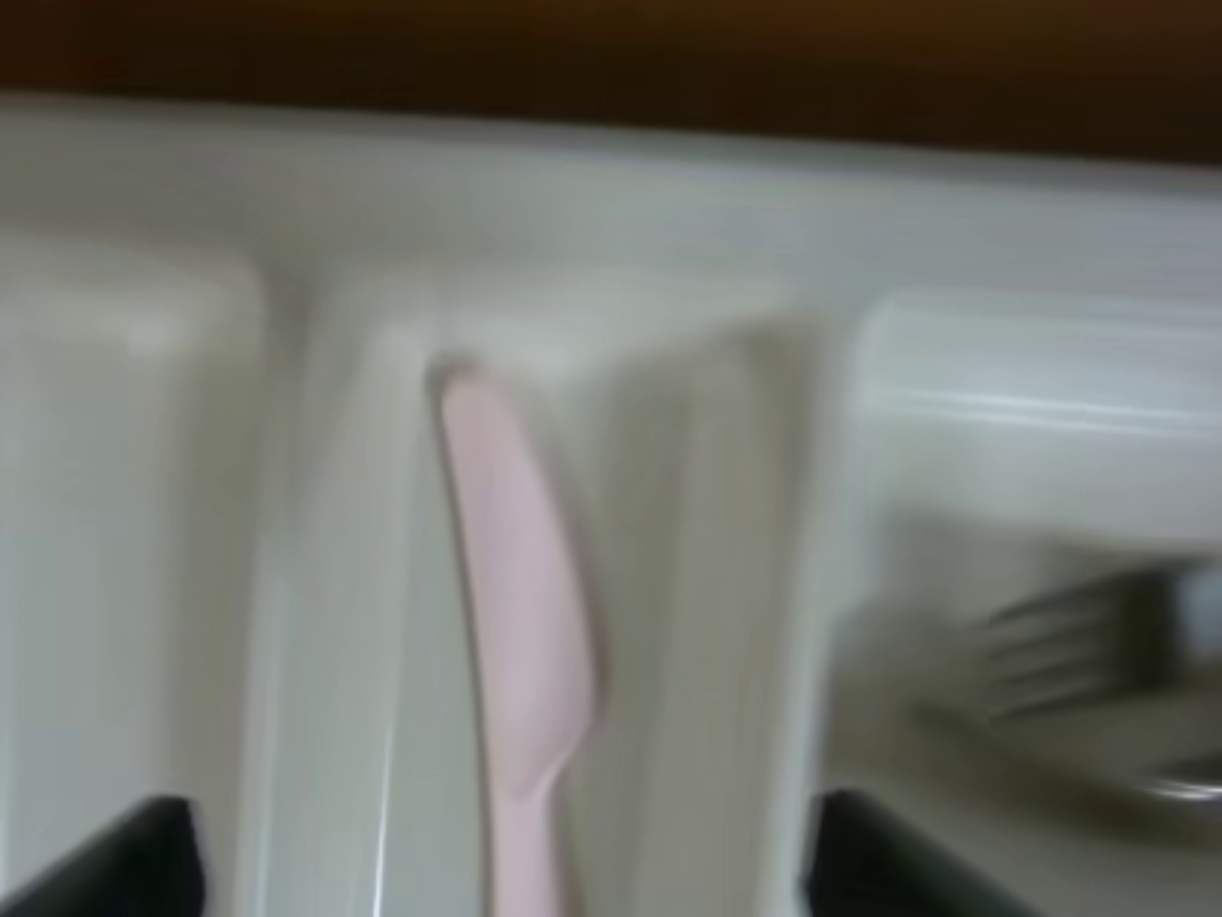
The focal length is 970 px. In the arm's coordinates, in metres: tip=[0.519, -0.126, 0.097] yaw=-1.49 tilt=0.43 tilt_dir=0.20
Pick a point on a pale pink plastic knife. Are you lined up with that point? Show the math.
Pale pink plastic knife: pixel (533, 649)
Where the gripper would land: (534, 659)
Offset right in the picture ≈ 0.000 m
Offset up in the picture ≈ 0.002 m
Picture right, in the arm's axes = (cos(yaw), sin(yaw)) = (cos(-1.49), sin(-1.49)) = (0.081, -0.997)
Picture up, in the arm's axes = (-sin(yaw), cos(yaw)) = (0.997, 0.081)
Move = offset right · picture right + offset up · picture up = 0.000 · (0.081, -0.997) + 0.002 · (0.997, 0.081) = (0.002, 0.000) m
Target = tip + move = (0.519, -0.126) + (0.002, 0.000) = (0.521, -0.126) m
Length of the move = √(0.002² + 0.000²) = 0.002 m
Lined up (within 0.02 m)? 0.002 < 0.02, so yes
